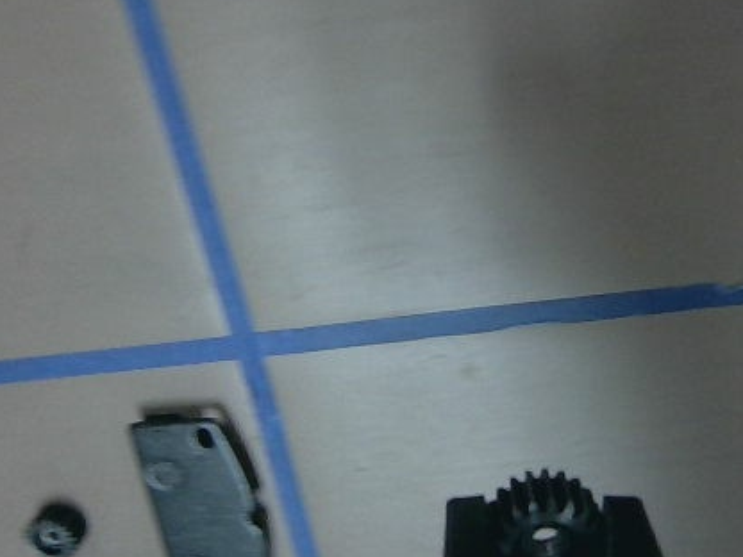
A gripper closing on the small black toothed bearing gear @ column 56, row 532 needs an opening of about 2.2 centimetres.
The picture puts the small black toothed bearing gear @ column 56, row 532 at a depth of 33.7 centimetres.
